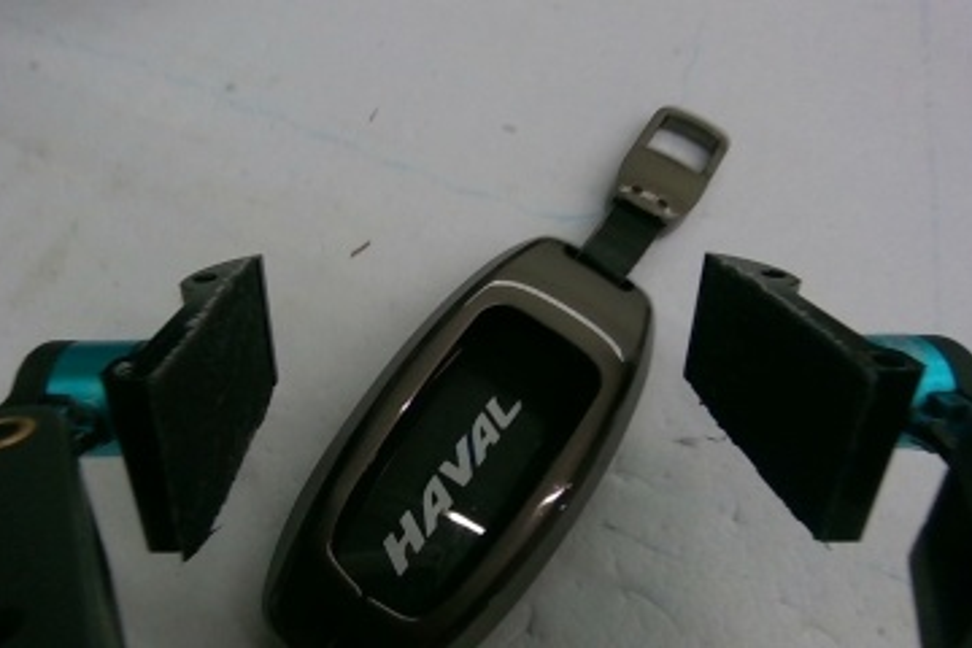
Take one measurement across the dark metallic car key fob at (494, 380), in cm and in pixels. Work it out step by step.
True span ~ 3.9 cm
Edge pixels: (422, 329), (607, 460)
Span in the image = sqrt((607 - 422)**2 + (460 - 329)**2) = 227 px
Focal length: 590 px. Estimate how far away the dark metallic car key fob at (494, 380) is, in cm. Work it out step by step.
Depth = focal length * true span / span in the image = 590 * 3.9 / 227 = 10.1 cm
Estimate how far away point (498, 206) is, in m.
0.140
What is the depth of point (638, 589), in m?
0.103
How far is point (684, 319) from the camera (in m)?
0.131
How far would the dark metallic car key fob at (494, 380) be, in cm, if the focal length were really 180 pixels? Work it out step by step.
Depth = focal length * true span / span in the image = 180 * 3.9 / 227 = 3.1 cm
